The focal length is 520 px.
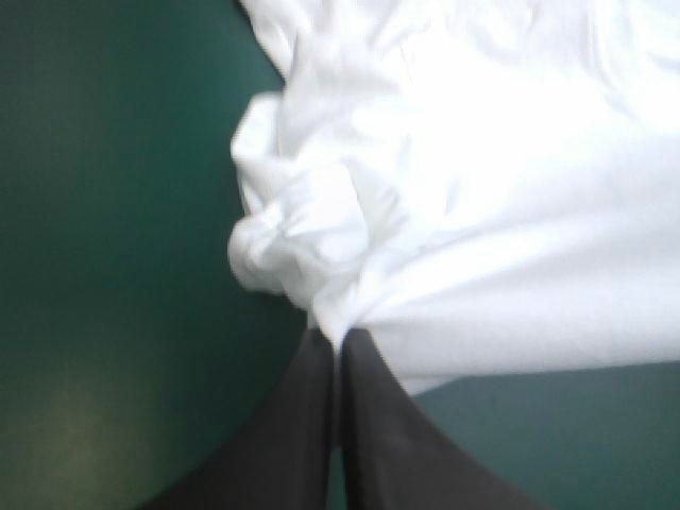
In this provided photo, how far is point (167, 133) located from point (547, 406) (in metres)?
0.226

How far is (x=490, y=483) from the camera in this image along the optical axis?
0.208 ft

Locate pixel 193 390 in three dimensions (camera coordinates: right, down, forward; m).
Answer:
(-0.064, 0.073, 0.239)

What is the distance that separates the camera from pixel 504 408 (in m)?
0.241

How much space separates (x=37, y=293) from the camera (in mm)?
247

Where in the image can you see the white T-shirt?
[489, 181]

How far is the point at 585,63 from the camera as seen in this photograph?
10.71 inches

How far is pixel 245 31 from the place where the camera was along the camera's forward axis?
0.280m

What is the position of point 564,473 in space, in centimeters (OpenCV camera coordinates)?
(10.2, 10.9, 23.6)

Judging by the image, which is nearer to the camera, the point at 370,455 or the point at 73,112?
the point at 370,455

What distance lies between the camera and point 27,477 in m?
0.228

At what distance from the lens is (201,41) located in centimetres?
27.7

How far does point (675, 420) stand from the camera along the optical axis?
0.242m

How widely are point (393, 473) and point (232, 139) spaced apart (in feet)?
0.734

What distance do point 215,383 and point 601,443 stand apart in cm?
17.7

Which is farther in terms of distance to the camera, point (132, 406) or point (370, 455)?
point (132, 406)

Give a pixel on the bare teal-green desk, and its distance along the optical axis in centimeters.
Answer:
(118, 267), 25.1 centimeters

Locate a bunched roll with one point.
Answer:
(292, 239)

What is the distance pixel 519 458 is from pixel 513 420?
0.016 m
